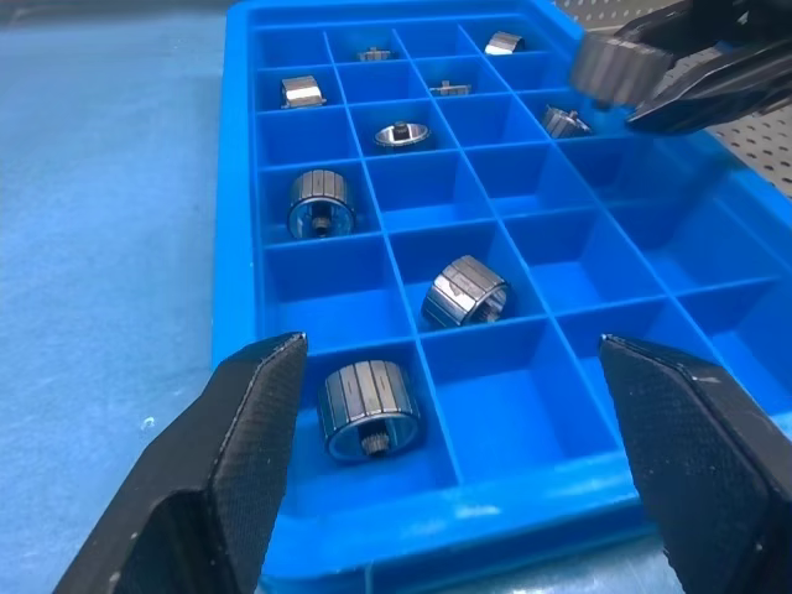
Operator: gripper aperture needed for the roller?
Robot: 3.3cm
Operator: how far away is the roller from the camera in this shot
Robot: 15.8cm
